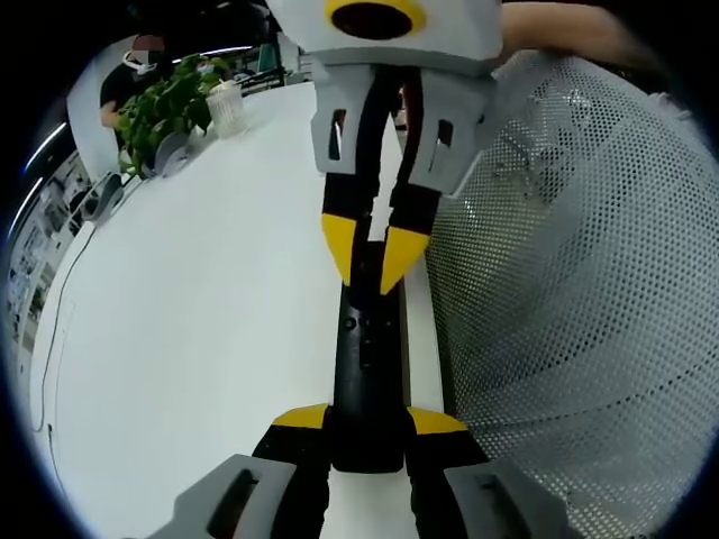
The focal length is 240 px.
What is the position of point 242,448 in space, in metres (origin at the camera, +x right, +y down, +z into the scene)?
(-0.080, 0.097, 0.106)

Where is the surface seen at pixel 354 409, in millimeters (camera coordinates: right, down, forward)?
(-9, 62, 113)

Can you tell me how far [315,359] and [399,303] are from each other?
2.49 inches

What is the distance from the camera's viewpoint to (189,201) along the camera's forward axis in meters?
0.248

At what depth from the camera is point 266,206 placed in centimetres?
22.5

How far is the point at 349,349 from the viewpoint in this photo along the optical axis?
130 millimetres

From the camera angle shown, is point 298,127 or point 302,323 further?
point 298,127

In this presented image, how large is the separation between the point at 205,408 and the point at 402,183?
0.182m

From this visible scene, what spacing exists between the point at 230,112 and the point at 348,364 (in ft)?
1.847

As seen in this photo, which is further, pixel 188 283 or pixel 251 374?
pixel 188 283

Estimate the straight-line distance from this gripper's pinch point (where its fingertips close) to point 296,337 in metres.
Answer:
0.057

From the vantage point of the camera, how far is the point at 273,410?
12.2 centimetres

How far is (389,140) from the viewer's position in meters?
0.316

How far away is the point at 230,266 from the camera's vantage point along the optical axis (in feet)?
0.592

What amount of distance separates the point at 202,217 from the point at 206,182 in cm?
10.8

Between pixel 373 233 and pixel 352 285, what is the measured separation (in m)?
0.074

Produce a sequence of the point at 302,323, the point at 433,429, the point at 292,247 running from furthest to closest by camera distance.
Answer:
1. the point at 292,247
2. the point at 302,323
3. the point at 433,429

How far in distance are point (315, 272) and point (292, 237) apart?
47 mm

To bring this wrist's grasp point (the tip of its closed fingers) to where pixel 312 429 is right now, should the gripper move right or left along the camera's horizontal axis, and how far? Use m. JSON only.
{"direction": "left", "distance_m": 0.021}

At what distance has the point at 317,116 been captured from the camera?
0.089 m

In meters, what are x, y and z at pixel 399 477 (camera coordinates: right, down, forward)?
(0.015, 0.104, 0.102)

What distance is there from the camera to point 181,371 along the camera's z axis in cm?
12.8

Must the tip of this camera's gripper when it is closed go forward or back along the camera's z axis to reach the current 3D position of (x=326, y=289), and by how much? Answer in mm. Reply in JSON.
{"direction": "forward", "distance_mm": 44}

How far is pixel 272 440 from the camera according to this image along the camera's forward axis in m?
0.069

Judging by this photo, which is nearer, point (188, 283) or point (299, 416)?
point (299, 416)

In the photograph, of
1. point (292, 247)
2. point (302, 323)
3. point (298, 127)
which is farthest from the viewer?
point (298, 127)

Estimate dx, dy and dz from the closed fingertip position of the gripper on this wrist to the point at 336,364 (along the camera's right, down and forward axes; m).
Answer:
(-0.018, -0.008, 0.007)
